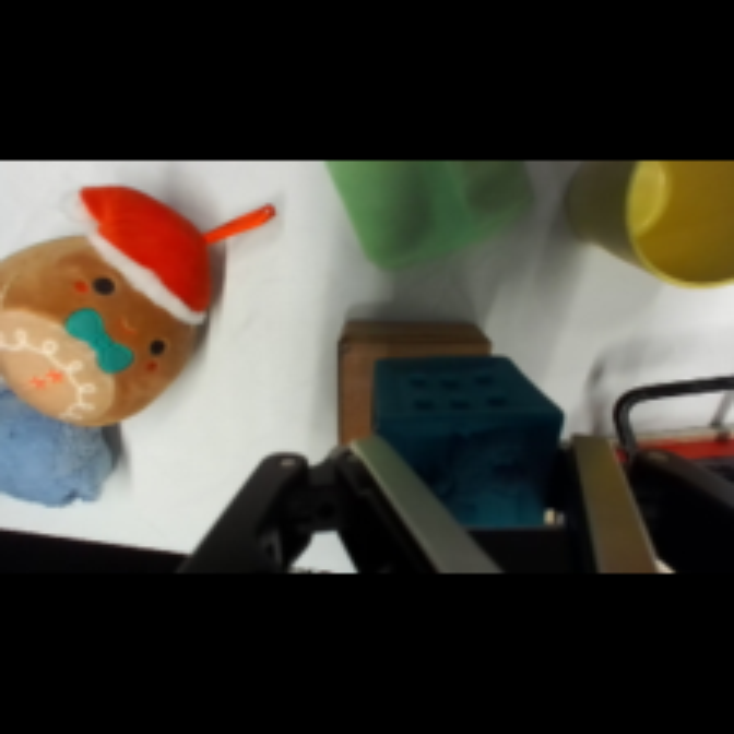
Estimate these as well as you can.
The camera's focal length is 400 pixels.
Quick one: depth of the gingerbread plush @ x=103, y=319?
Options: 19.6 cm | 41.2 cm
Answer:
19.6 cm
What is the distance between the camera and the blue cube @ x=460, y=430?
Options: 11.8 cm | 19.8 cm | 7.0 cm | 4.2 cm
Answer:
11.8 cm
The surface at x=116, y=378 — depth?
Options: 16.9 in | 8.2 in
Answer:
8.2 in
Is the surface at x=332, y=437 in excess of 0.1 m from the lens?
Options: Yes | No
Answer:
Yes
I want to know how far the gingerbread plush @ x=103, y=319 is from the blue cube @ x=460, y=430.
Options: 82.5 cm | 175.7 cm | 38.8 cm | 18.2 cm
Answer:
18.2 cm
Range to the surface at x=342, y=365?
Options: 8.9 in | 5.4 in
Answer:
8.9 in
